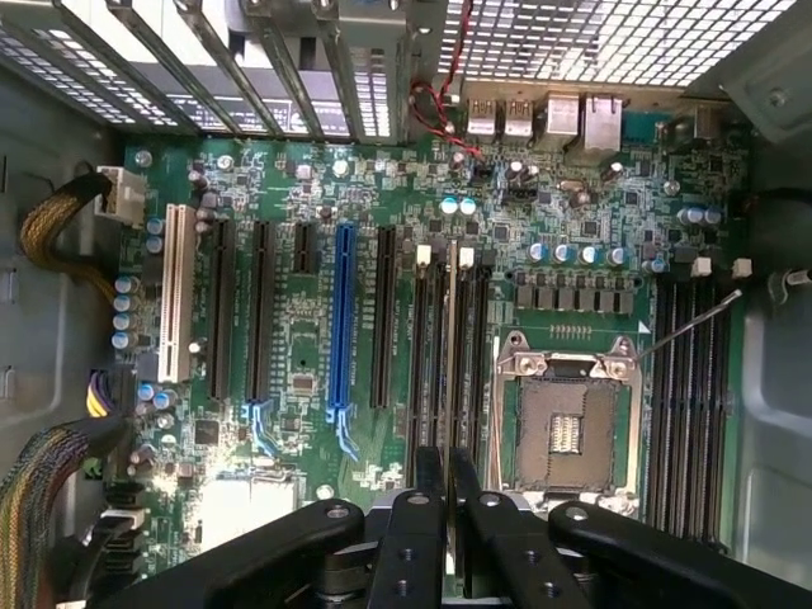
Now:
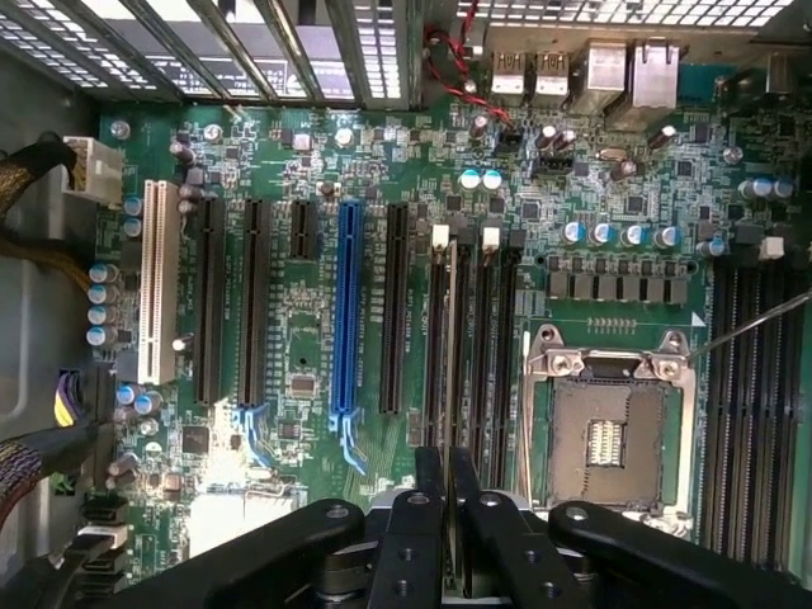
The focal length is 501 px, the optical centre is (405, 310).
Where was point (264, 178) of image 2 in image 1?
[270, 202]
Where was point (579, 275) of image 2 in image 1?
[542, 289]
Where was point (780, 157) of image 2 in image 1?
[711, 190]
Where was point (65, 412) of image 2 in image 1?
[97, 406]
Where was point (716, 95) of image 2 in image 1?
[657, 137]
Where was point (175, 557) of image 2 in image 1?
[187, 537]
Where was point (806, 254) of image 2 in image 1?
[730, 272]
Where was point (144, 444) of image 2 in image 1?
[160, 437]
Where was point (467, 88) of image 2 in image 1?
[446, 128]
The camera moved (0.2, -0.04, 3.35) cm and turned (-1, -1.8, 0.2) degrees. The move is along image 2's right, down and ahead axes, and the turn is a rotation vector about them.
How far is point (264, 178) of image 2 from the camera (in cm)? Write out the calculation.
Match in image 1: (270, 202)
Lens distortion: small
Corrected for the turn = (270, 202) rotated by (1, 1.8, -0.2) degrees = (286, 194)
Parallax in x = 286 - 264 = 22 px
Pixels from centre = 286 - 405 = -119 px
Depth = (focal length * move right - pixels from centre * move ahead) / parallax = (501 * 0.2 - (-119) * 3.35) / 22 = (100.2 - (-398.65)) / 22 = 498.85 / 22 = 22.7 cm
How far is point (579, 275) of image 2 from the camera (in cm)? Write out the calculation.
Match in image 1: (542, 289)
Lens distortion: small
Corrected for the turn = (542, 289) rotated by (1, 1.8, -0.2) degrees = (559, 279)
Parallax in x = 559 - 579 = -20 px
Pixels from centre = 559 - 405 = 154 px
Depth = (focal length * move right - pixels from centre * move ahead) / parallax = (501 * 0.2 - 154 * 3.35) / (-20) = (100.2 - 515.9) / (-20) = -415.7 / (-20) = 20.8 cm
